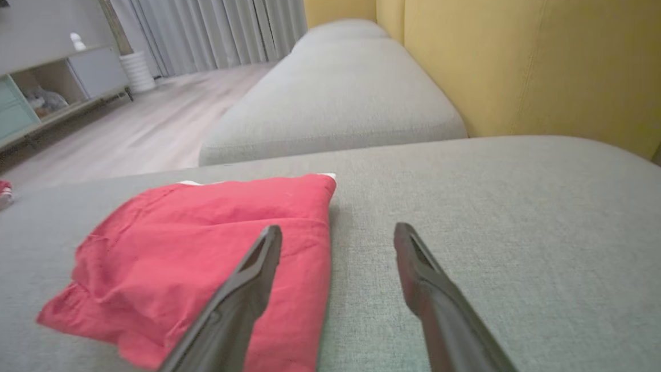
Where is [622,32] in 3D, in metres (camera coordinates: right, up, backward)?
(0.410, 0.218, -0.384)

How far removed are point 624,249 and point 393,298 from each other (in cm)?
17.6

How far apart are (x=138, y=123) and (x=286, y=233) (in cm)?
235.6

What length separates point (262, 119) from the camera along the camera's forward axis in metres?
0.600

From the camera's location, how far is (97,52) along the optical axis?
2365 millimetres

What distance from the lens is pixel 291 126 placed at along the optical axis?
1.854ft

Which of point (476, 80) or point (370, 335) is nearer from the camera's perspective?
point (370, 335)

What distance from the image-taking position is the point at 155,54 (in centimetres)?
354.0

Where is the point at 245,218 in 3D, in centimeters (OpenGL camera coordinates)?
(-6.1, -2.4, -20.1)

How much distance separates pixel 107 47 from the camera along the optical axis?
248.0 centimetres

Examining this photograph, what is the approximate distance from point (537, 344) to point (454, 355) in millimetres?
132

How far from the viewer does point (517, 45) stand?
0.452 metres

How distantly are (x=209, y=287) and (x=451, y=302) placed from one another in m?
0.121

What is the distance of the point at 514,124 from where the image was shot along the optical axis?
1.617 feet

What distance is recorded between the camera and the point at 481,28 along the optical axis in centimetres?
55.4

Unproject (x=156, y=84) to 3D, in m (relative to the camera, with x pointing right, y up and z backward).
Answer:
(-1.895, 1.106, -3.129)

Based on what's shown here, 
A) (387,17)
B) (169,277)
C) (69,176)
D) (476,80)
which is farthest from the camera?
(387,17)

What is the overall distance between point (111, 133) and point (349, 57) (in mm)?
1887

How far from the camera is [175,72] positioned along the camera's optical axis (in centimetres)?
363.7

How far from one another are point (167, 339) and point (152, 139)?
6.281 feet

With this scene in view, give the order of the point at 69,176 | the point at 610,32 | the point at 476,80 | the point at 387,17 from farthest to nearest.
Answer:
the point at 387,17 > the point at 69,176 > the point at 476,80 > the point at 610,32

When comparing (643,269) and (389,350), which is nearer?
(389,350)
